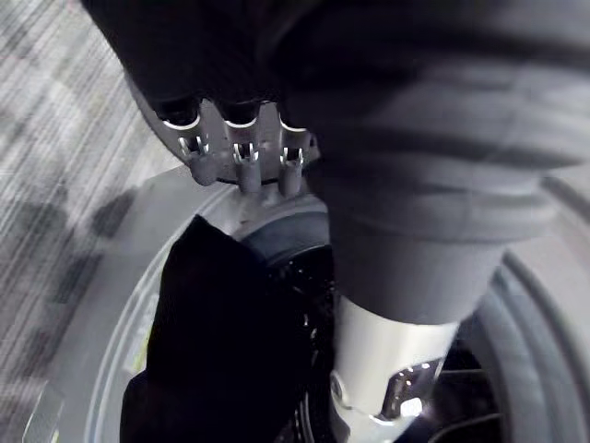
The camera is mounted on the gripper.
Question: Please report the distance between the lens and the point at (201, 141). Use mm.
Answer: 150mm or so.

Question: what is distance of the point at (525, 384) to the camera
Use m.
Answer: Approximately 0.140m.

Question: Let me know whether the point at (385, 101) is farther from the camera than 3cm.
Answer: Yep

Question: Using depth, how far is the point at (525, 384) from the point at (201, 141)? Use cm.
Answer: Roughly 20.9cm in a straight line.

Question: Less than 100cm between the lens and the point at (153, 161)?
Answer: Yep

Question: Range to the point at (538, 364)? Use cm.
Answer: The depth is 13.8cm.

